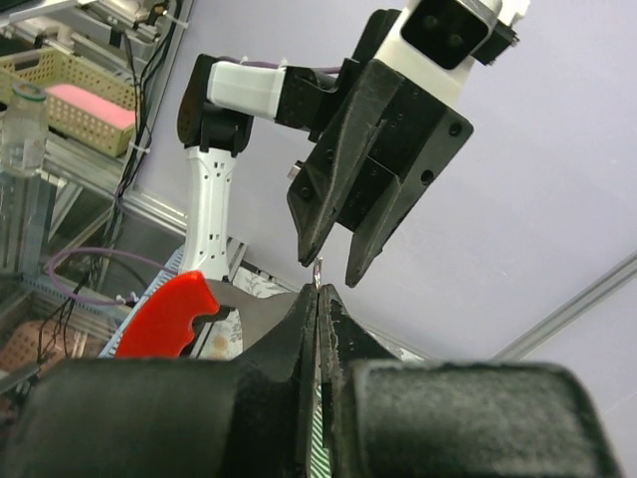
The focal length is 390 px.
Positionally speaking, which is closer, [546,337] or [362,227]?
[362,227]

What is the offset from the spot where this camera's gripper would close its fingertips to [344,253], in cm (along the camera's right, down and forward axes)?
(5.3, 0.5, 75.5)

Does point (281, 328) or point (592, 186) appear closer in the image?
point (281, 328)

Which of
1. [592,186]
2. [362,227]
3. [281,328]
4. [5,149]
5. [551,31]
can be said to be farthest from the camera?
[592,186]

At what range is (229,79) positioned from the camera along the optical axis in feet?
1.573

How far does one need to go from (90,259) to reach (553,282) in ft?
3.367

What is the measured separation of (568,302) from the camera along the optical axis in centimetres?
90.7

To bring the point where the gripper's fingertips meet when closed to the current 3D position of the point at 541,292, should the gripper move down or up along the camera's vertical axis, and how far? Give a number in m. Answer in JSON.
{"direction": "down", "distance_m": 0.096}

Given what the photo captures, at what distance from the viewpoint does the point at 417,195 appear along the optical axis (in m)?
0.225

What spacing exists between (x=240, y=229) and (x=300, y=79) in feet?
1.913

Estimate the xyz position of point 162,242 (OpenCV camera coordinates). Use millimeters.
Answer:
(-352, -2, 859)

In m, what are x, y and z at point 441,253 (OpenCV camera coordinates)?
(0.268, 0.023, 0.876)

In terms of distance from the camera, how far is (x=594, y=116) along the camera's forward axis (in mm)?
684

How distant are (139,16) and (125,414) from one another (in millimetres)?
813

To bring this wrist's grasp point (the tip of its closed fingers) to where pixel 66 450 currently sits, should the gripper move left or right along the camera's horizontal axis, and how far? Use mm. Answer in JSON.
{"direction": "left", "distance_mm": 19}

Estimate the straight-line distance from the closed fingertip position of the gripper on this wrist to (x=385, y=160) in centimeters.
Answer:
13.3

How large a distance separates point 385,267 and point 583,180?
1.424 ft

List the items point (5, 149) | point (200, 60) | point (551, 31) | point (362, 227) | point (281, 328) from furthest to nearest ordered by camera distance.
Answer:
1. point (5, 149)
2. point (551, 31)
3. point (200, 60)
4. point (362, 227)
5. point (281, 328)

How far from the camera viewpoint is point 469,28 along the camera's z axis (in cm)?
21.4

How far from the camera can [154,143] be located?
2.627 feet

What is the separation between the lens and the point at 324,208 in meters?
0.206

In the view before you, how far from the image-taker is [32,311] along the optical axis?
3.520 ft

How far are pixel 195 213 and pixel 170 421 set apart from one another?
22.11 inches

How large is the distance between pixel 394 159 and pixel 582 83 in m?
0.611

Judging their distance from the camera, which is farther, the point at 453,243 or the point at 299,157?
the point at 453,243

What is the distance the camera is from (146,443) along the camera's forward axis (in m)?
0.030

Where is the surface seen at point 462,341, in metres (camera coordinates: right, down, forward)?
(0.367, 0.255, 1.015)
